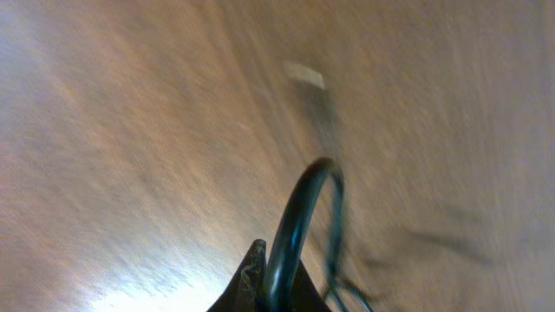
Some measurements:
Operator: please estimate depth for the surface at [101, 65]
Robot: 17.5 centimetres
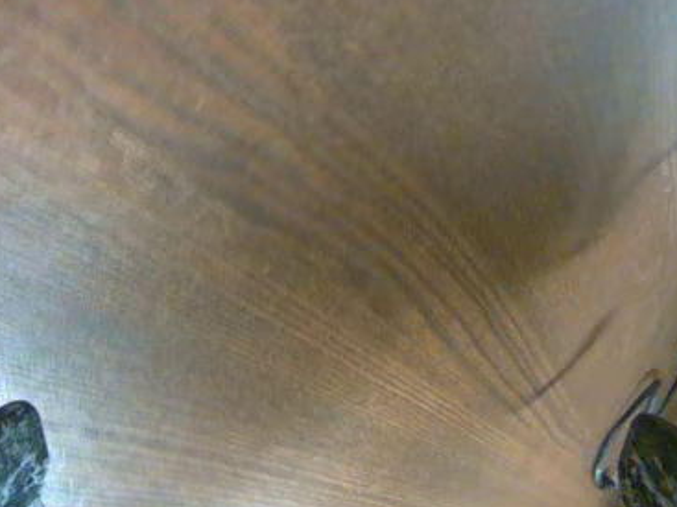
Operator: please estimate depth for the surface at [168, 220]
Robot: 13.1 centimetres
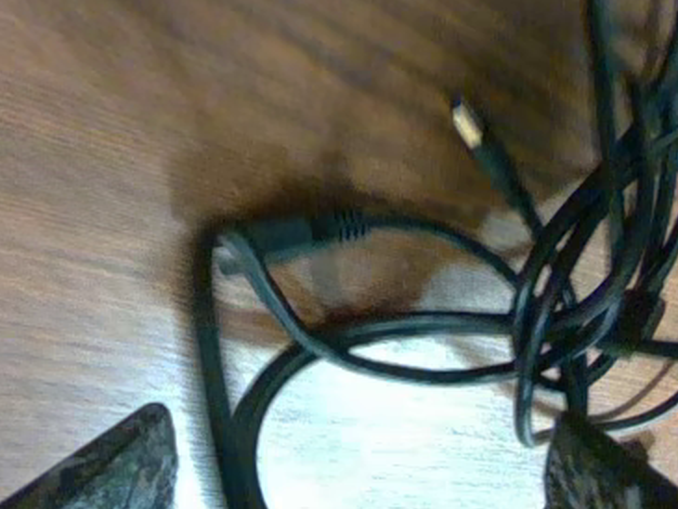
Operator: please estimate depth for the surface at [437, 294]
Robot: 21.4 centimetres
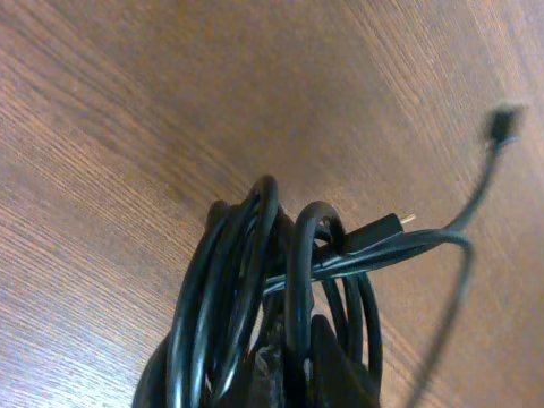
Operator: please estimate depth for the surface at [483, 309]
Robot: 39.9 centimetres
